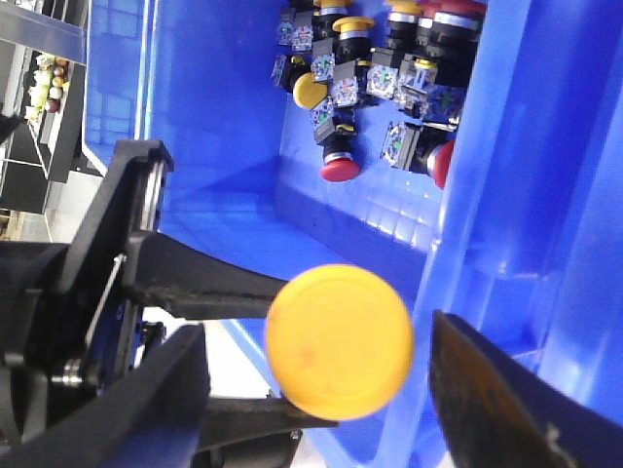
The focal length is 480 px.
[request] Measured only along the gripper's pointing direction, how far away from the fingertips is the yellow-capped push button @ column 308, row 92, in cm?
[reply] Roughly 38.1 cm.
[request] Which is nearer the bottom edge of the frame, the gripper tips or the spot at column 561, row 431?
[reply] The spot at column 561, row 431.
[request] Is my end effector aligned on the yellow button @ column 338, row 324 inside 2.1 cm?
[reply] Yes
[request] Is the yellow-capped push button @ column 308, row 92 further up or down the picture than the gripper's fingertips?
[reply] Up.
